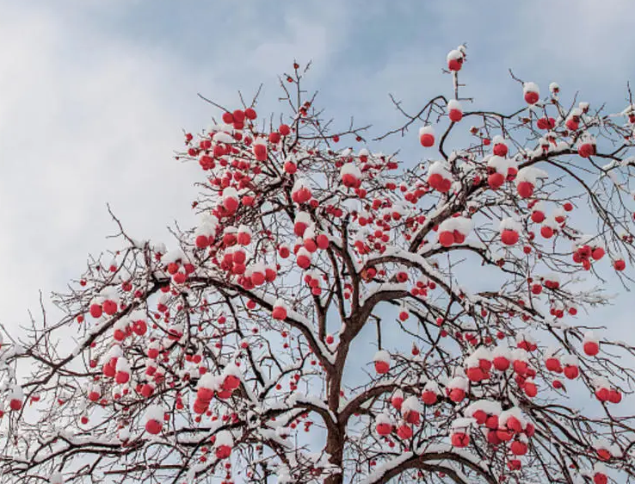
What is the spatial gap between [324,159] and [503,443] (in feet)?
11.2

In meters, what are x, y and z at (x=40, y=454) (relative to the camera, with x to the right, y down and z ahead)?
(-3.21, 2.46, 6.86)

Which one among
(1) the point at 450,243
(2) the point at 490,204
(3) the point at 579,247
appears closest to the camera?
(1) the point at 450,243

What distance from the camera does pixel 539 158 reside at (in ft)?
19.1

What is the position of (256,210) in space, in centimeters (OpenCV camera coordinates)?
(-63, -33, 595)

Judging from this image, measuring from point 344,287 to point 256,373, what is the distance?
1.65 m

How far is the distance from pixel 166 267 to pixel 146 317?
0.49 meters

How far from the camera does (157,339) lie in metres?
6.54

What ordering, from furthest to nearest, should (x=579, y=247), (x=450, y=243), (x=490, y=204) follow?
(x=490, y=204)
(x=579, y=247)
(x=450, y=243)

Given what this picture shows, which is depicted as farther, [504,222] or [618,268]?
[618,268]

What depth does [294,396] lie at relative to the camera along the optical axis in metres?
6.71

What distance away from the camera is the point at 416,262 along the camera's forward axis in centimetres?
587

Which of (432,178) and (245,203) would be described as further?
(245,203)

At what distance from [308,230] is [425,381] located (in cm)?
257

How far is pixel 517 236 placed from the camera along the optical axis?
162 inches

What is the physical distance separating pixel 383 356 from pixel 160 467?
271 cm

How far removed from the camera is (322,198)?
6.64 meters

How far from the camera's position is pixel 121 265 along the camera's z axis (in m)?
5.59

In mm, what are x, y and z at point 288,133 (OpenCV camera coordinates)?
(-313, -1184, 6161)

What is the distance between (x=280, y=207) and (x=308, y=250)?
275 centimetres

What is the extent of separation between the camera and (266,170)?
253 inches

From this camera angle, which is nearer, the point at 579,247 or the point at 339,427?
the point at 579,247

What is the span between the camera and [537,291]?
5.14m
